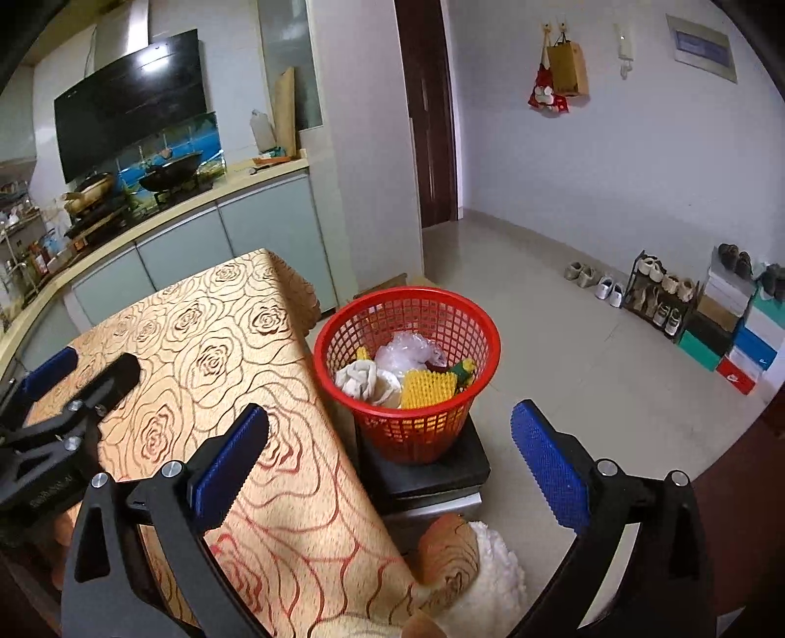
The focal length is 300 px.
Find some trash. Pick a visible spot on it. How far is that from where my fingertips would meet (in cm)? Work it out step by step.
Where the fingertips would meet: at (392, 406), depth: about 12.9 cm
Trash: at (407, 376), depth: about 37.0 cm
Forward = object depth - fingertip depth = 37.0 - 12.9 = 24.1 cm
Right of the fingertips: about 2.1 cm
Down from the fingertips: about 2.9 cm
Straight-line distance = sqrt(forward^2 + right^2 + down^2) = sqrt(24.1^2 + 2.1^2 + 2.9^2) = 24.4 cm
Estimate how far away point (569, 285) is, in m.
1.49
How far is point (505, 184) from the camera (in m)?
1.89
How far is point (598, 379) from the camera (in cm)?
99.0
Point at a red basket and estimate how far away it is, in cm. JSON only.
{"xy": [344, 324], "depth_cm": 37.8}
